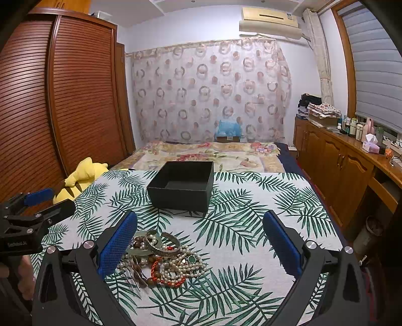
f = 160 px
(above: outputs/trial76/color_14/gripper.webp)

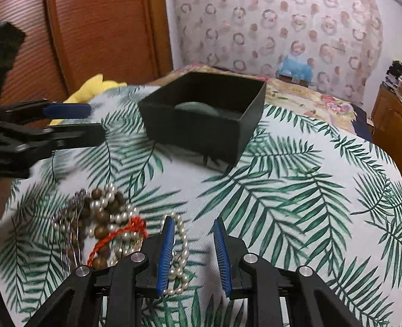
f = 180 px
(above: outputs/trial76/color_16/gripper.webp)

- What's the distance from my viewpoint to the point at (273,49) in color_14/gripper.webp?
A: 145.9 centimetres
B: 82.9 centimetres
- A
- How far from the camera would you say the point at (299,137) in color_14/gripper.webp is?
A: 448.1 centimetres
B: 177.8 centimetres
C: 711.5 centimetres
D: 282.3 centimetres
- B
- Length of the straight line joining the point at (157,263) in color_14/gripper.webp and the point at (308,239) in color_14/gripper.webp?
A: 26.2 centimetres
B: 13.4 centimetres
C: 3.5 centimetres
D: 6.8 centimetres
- A
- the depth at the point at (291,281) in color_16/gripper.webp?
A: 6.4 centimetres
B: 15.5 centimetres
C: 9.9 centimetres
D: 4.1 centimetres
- A
